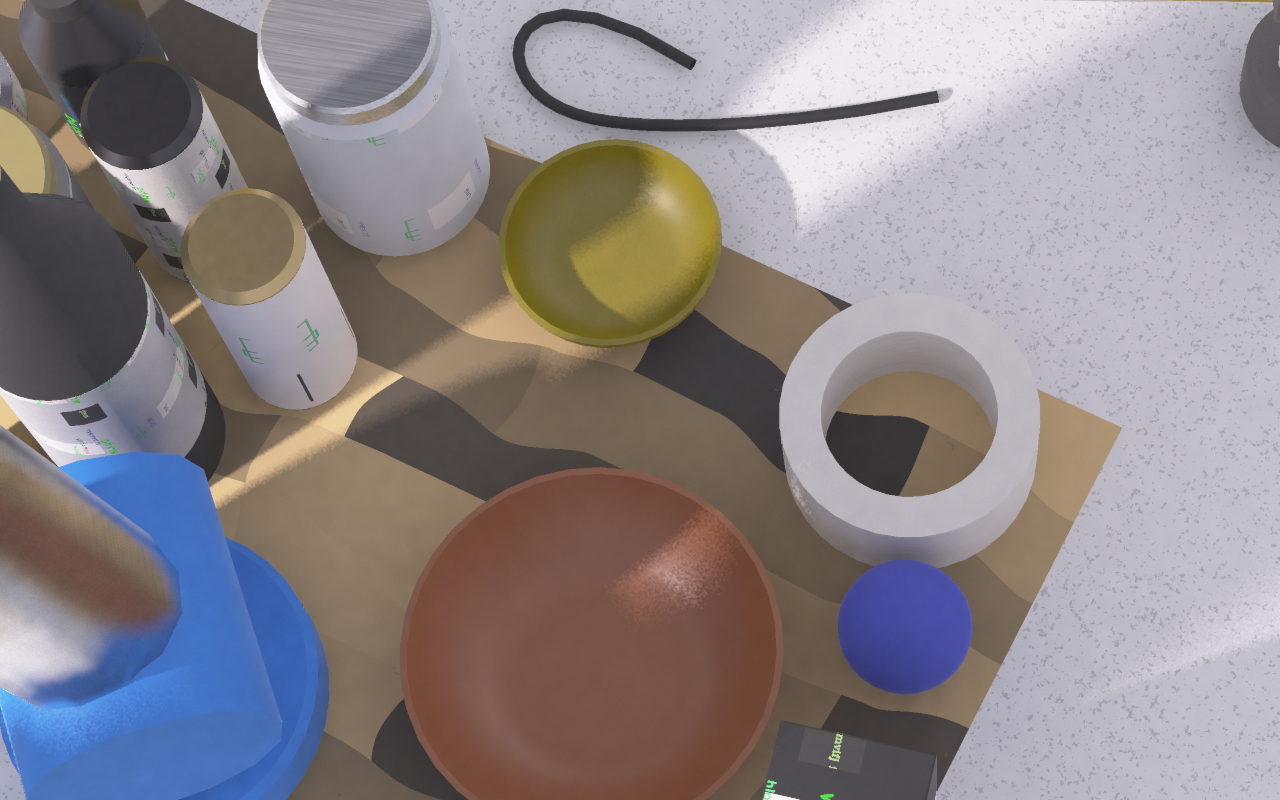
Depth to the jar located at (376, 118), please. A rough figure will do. About 4 feet.
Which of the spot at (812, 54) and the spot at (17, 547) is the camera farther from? The spot at (812, 54).
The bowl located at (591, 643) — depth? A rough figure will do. About 4 feet.
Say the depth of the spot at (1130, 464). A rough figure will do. About 4 feet.
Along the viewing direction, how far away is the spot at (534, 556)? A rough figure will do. About 4 feet.
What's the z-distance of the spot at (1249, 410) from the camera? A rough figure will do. About 5 feet.
